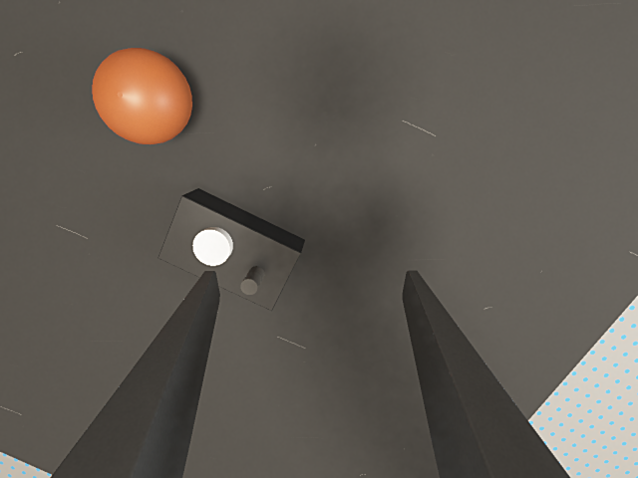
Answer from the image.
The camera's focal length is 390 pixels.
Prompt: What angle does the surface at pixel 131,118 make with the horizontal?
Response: 27 degrees

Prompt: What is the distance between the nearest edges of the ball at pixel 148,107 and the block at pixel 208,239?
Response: 0.04 m

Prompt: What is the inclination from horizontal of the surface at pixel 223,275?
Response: 0 degrees

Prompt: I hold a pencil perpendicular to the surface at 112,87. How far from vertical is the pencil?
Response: 12 degrees

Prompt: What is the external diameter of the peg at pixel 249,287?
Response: 0.01 m

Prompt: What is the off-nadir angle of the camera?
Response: 17 degrees

